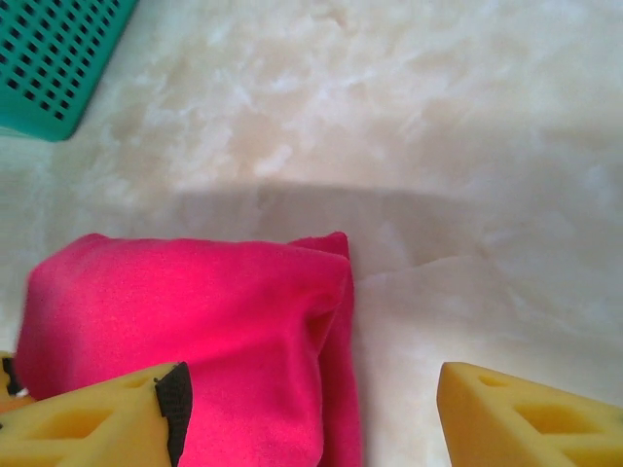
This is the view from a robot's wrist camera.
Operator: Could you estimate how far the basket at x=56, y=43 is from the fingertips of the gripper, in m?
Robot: 0.344 m
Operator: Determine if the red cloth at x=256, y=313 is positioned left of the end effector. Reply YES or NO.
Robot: YES
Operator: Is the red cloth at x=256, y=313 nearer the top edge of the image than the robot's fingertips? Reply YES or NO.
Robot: YES
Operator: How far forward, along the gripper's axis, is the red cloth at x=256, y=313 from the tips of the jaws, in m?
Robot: 0.054 m
